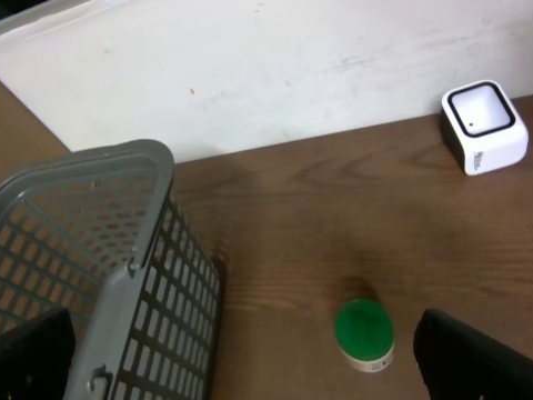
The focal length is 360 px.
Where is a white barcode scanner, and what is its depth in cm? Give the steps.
Pixel: (484, 131)
Opposite edges: (468, 84), (496, 168)
Apparent size = √((496 − 468)² + (168 − 84)²) = 89 px
Real size ≈ 13.7 cm
Depth = focal length × real size / apparent size = 360 × 13.7 / 89 = 55.4 cm
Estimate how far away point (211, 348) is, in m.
0.51
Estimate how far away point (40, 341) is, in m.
0.08
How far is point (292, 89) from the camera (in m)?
0.65
